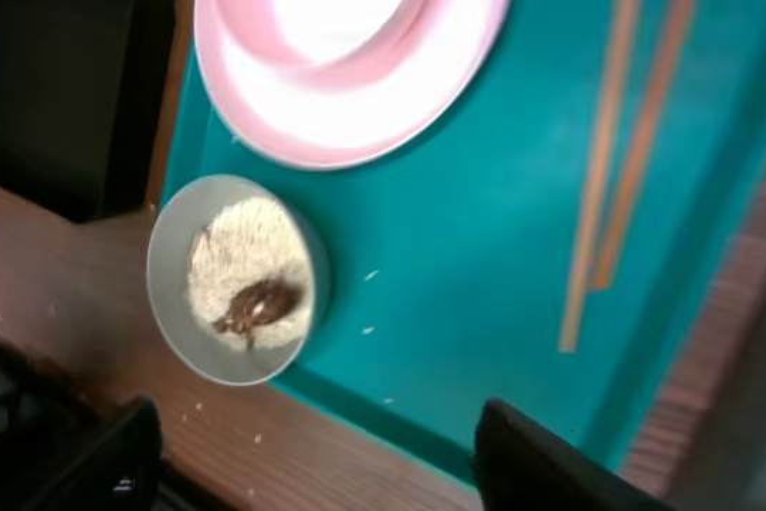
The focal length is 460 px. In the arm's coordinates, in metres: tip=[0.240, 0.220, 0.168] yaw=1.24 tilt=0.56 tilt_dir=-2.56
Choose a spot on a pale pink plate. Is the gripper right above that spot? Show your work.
Pale pink plate: at (325, 119)
Spot straight below the gripper: (458, 291)
Error right in the image ≈ -0.076 m
Error up in the image ≈ 0.095 m
Image right, in the arm's axes = (cos(yaw), sin(yaw)) = (cos(1.24), sin(1.24)) = (0.325, 0.946)
Image up, in the arm's axes = (-sin(yaw), cos(yaw)) = (-0.946, 0.325)
Move = error right · image right + error up · image up = -0.076 · (0.325, 0.946) + 0.095 · (-0.946, 0.325) = (-0.115, -0.041) m
New position = tip + move = (0.240, 0.220) + (-0.115, -0.041) = (0.125, 0.179) m
Distance to move = √((-0.115)² + (-0.041)²) = 0.122 m
Lined up (within 0.02 m)? 0.122 ≥ 0.02, so no
